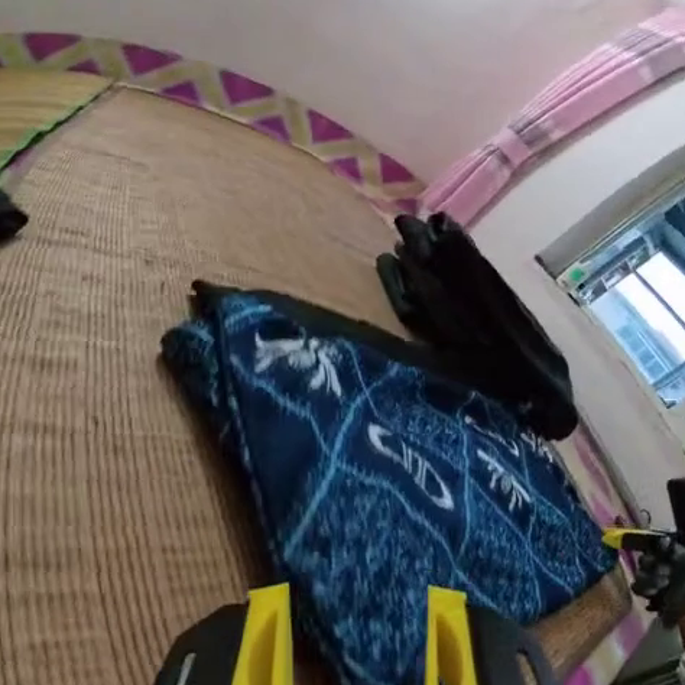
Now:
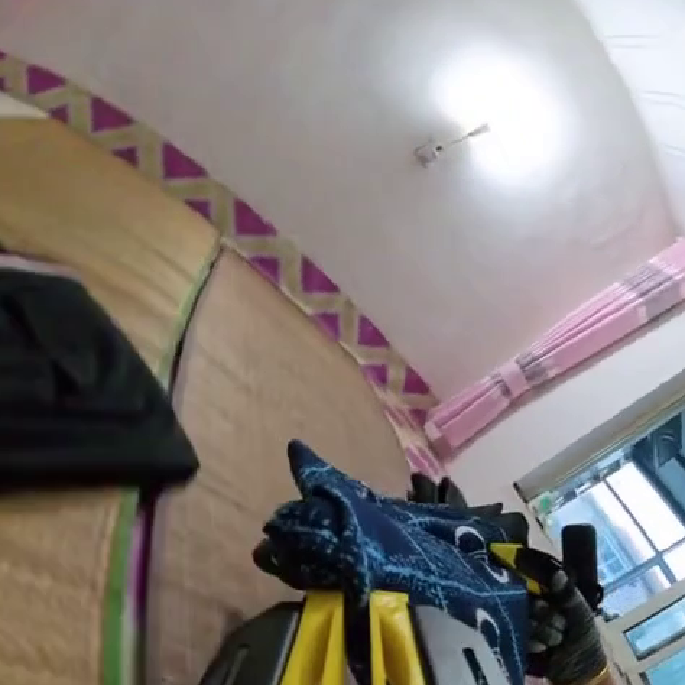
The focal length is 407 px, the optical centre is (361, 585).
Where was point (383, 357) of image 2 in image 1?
[349, 149]
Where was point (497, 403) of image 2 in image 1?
[497, 175]
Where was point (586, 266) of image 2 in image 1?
[566, 28]
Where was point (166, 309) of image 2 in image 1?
[21, 127]
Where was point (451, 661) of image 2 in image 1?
moved
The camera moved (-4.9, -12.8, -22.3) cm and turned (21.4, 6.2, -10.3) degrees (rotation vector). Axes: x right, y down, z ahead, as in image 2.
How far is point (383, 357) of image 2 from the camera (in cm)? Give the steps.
Same point in image 1: (349, 149)
Lens distortion: too large to triangulate
Depth ≈ 209.3 cm
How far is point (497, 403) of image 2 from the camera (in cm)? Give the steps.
Same point in image 1: (497, 175)
Lens distortion: too large to triangulate
Depth ≈ 211.3 cm
